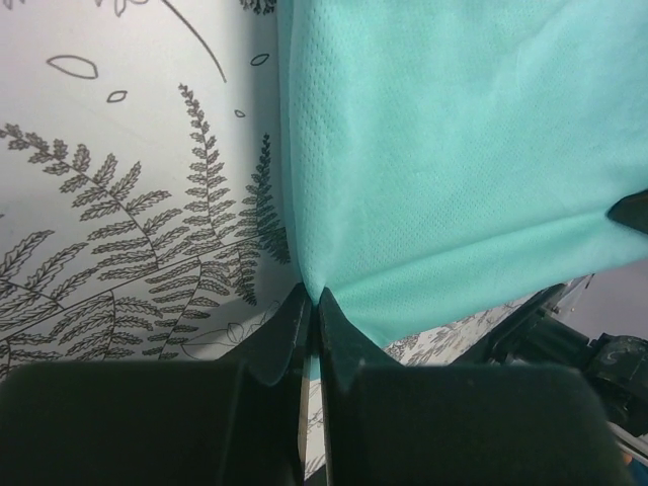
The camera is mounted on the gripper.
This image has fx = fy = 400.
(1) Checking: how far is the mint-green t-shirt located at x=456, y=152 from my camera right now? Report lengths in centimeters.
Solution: about 15.3cm
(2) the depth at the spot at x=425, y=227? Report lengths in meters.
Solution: about 0.160m
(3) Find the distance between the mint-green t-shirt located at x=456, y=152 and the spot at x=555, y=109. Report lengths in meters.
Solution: about 0.059m
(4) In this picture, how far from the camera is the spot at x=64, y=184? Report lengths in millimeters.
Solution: about 86mm
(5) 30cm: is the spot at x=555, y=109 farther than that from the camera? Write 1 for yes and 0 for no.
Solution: 0
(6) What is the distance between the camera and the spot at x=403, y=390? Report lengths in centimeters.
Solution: about 3.2cm
